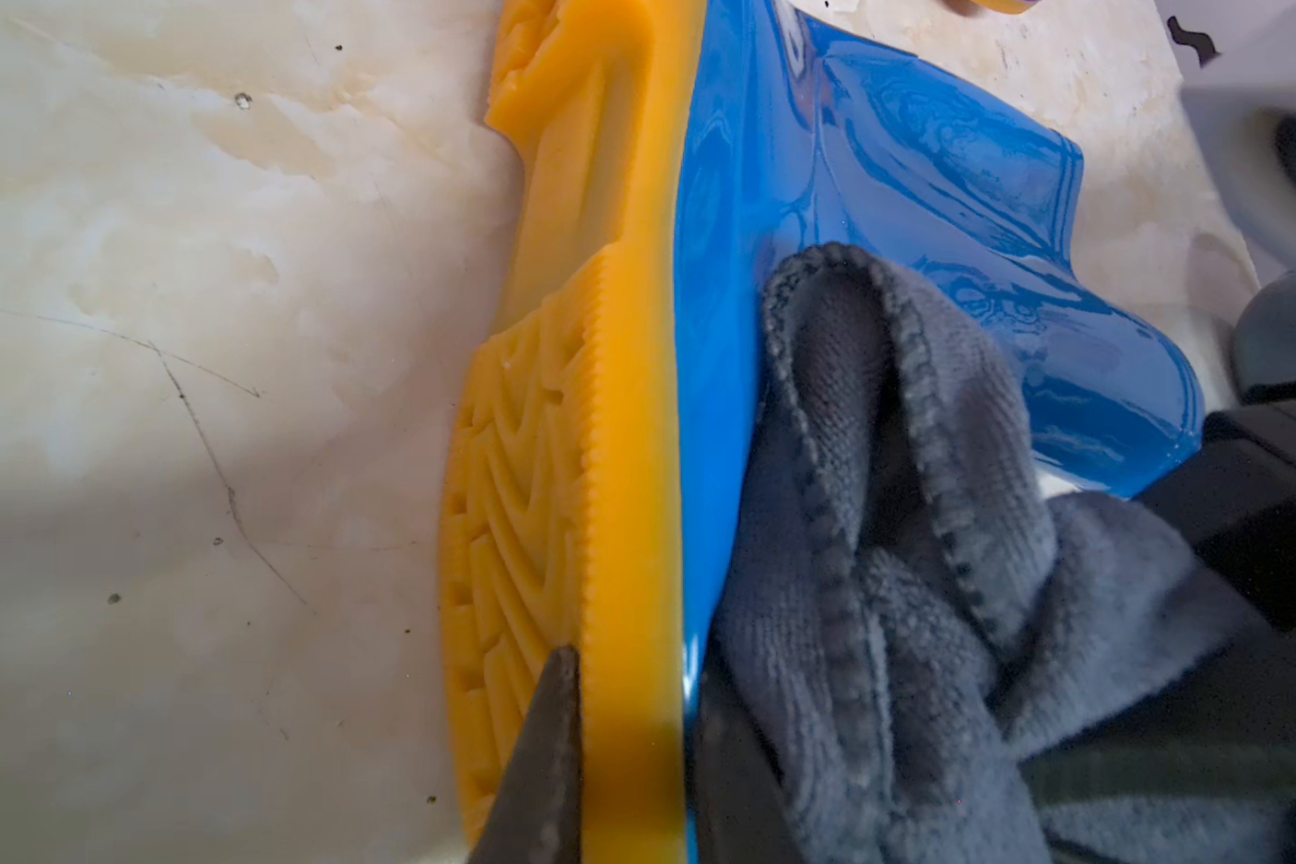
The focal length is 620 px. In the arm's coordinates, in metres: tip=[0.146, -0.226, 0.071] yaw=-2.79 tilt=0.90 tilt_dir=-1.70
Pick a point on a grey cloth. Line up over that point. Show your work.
Grey cloth: at (945, 620)
Where the gripper would land: (622, 689)
Gap right in the image ≈ 0.031 m
Gap up in the image ≈ 0.011 m
Image right, in the arm's axes = (cos(yaw), sin(yaw)) = (cos(-2.79), sin(-2.79)) = (-0.939, -0.344)
Image up, in the arm's axes = (-sin(yaw), cos(yaw)) = (0.344, -0.939)
Move = gap right * image right + gap up * image up = 0.031 * (-0.939, -0.344) + 0.011 * (0.344, -0.939) = (-0.025, -0.021) m
Goal = tip + move = (0.146, -0.226) + (-0.025, -0.021) = (0.121, -0.247) m
Length of the move = sqrt((-0.025)^2 + (-0.021)^2) = 0.033 m
Lined up already (within 0.02 m)? 0.033 >= 0.02, so no
